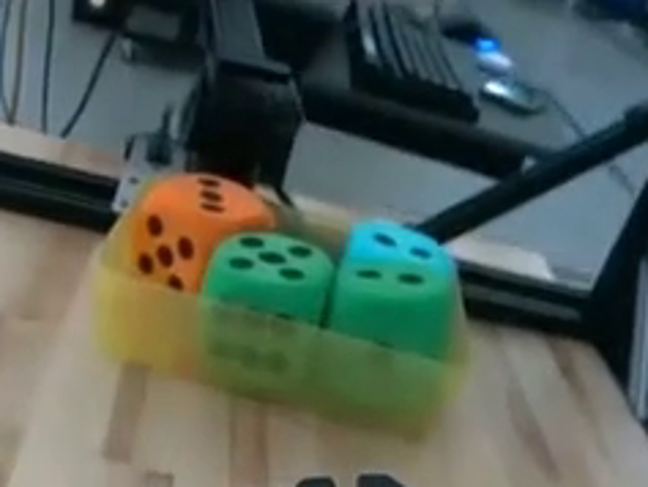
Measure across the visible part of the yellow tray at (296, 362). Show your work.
Real span ≈ 24.1 cm
Opposite edges: (96, 282), (461, 378)
Apparent span = sqrt((461 - 96)^2 + (378 - 282)^2) = 377 px
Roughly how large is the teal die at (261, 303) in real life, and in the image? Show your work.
Real span ≈ 10.7 cm
Opposite edges: (240, 390), (279, 237)
Apparent span = sqrt((279 - 240)^2 + (390 - 237)^2) = 158 px
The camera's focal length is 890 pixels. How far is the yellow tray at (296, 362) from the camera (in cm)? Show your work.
Depth = focal length * real span / apparent span = 890 * 24.1 / 377 = 56.9 cm
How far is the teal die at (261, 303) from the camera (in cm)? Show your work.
Depth = focal length * real span / apparent span = 890 * 10.7 / 158 = 60.3 cm
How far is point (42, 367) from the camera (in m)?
0.566
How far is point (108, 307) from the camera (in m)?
0.571
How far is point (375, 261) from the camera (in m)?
0.629
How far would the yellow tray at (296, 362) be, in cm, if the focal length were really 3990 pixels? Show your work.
Depth = focal length * real span / apparent span = 3990 * 24.1 / 377 = 255.1 cm
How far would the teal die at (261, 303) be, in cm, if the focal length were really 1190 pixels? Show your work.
Depth = focal length * real span / apparent span = 1190 * 10.7 / 158 = 80.6 cm
